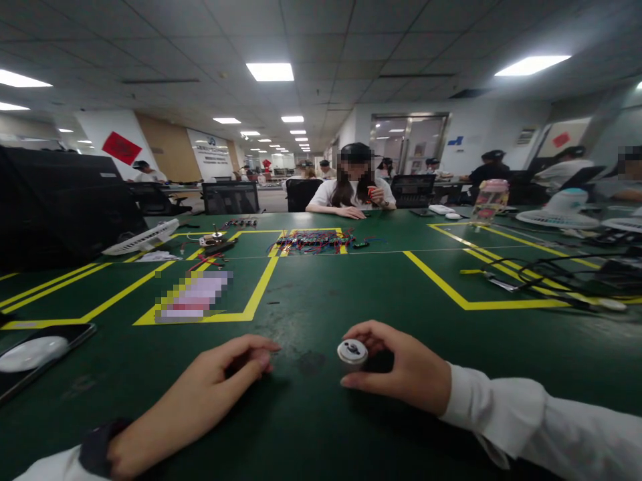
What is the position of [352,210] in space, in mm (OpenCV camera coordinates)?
(149, -191, 981)

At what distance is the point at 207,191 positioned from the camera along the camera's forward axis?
1.85 meters

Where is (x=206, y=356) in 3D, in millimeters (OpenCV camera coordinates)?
(-114, 153, 208)

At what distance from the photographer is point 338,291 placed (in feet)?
1.37

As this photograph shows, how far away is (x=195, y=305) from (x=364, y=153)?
3.775ft

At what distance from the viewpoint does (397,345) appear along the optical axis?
219 millimetres

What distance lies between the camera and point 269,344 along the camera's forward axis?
23.8 cm

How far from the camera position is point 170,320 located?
34.4 cm

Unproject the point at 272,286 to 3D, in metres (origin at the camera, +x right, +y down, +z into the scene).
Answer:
(-0.103, 0.129, 0.439)

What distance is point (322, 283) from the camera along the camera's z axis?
44.6 centimetres

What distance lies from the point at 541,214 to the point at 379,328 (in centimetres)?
103.0

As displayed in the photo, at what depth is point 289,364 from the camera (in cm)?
26.2

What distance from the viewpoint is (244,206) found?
3.92 meters

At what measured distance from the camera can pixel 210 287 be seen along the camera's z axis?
1.371 ft
